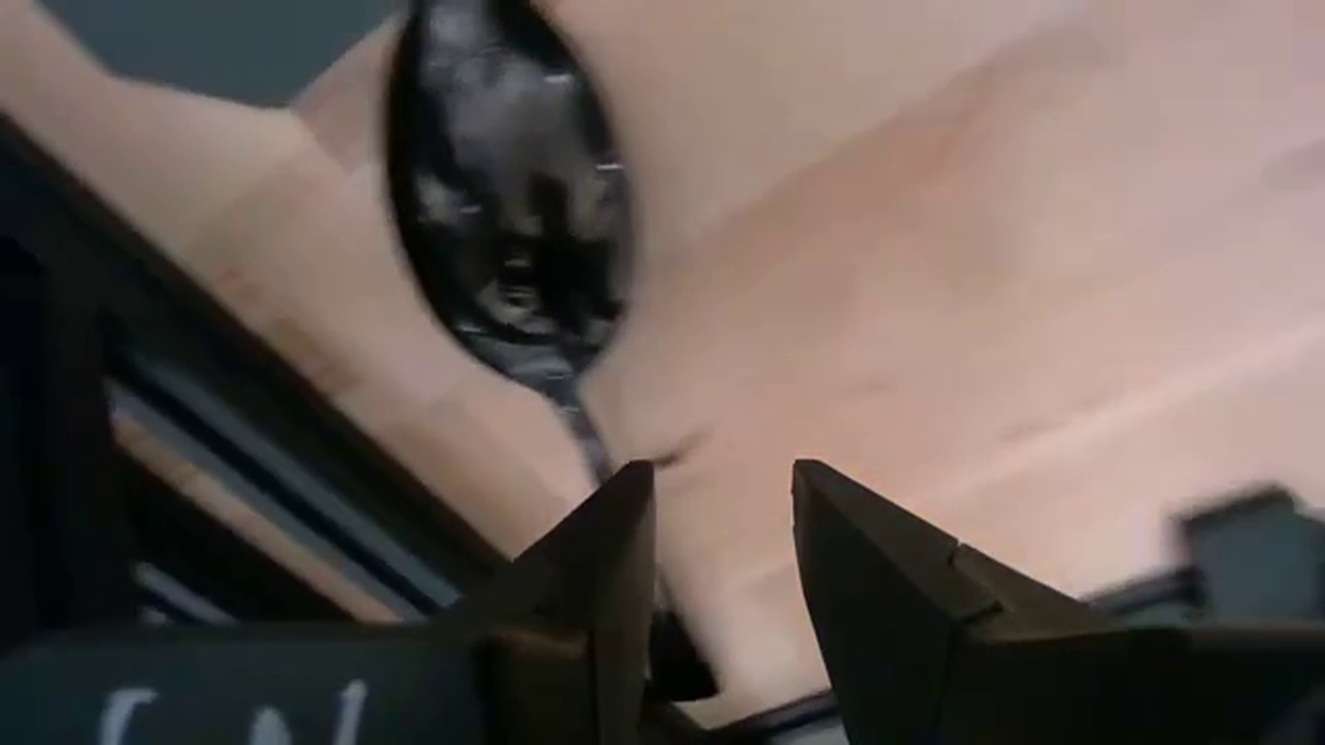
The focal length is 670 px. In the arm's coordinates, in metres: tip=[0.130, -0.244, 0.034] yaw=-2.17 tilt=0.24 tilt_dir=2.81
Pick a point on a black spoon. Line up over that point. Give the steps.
Black spoon: pixel (499, 187)
Where the gripper would land: (700, 345)
Error right in the image ~ -0.039 m
Error up in the image ~ 0.038 m
Image right, in the arm's axes = (cos(yaw), sin(yaw)) = (cos(-2.17), sin(-2.17)) = (-0.564, -0.826)
Image up, in the arm's axes = (-sin(yaw), cos(yaw)) = (0.826, -0.564)
Move = error right * image right + error up * image up = -0.039 * (-0.564, -0.826) + 0.038 * (0.826, -0.564) = (0.053, 0.011) m
Target = tip + move = (0.130, -0.244) + (0.053, 0.011) = (0.183, -0.233) m
Length of the move = sqrt(0.053**2 + 0.011**2) = 0.054 m
Lined up before the move (within 0.02 m)? 0.054 >= 0.02, so no
